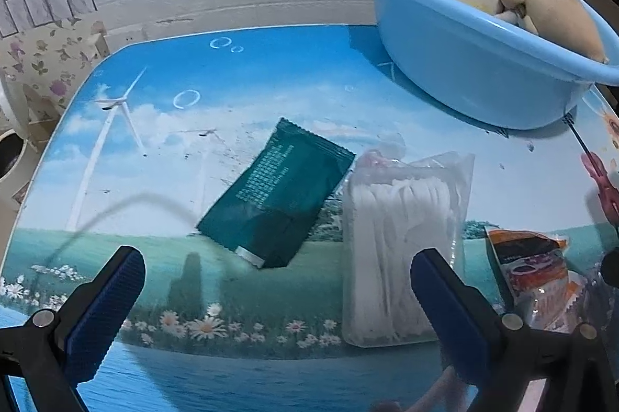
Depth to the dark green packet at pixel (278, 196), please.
Around 17.1 centimetres.

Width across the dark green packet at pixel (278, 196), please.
I'd say 4.9 centimetres.

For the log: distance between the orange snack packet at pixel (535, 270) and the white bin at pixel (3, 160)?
Estimated: 125.6 centimetres.

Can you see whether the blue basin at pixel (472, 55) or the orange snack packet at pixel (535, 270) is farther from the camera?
I think the blue basin.

